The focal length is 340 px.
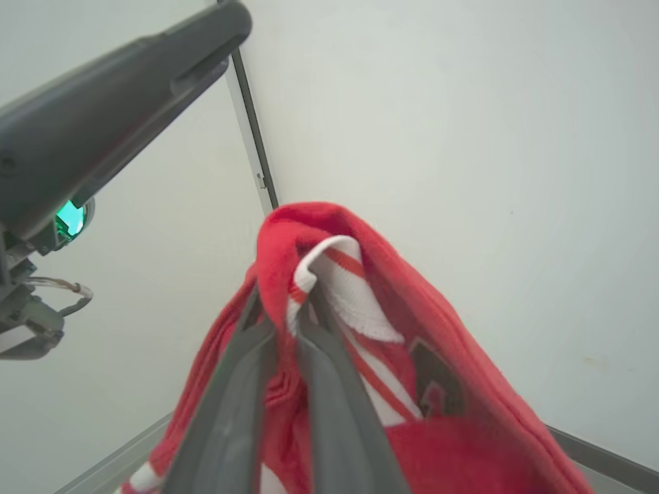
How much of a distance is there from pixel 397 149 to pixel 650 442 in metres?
0.567

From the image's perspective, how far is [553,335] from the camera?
19.86 inches

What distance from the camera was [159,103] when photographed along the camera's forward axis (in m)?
0.088

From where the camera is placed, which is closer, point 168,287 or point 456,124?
point 456,124

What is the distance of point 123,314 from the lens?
611 mm

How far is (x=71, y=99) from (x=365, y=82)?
0.576 m

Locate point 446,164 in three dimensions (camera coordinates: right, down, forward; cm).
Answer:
(18.0, -12.7, 53.8)

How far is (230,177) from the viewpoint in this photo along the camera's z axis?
0.743 meters

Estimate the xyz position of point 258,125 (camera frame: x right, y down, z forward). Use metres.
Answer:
(-0.178, -0.304, 0.848)

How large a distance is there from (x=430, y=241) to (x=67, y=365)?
699 mm

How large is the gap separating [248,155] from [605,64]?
62.4cm

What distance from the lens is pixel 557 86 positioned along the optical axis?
0.405 m

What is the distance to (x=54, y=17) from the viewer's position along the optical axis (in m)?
0.494

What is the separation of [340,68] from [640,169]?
0.455 meters

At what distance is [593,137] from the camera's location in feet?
1.302

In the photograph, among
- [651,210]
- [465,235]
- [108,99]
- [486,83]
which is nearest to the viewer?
[108,99]

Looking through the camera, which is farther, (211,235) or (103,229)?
(211,235)

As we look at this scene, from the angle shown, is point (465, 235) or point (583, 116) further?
point (465, 235)

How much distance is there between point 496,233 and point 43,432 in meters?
0.855

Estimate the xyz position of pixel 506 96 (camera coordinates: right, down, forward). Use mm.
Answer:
(224, -190, 446)

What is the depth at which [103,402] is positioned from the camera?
598 millimetres

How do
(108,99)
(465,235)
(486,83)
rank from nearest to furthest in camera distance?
1. (108,99)
2. (486,83)
3. (465,235)

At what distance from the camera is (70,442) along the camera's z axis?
1.839 feet
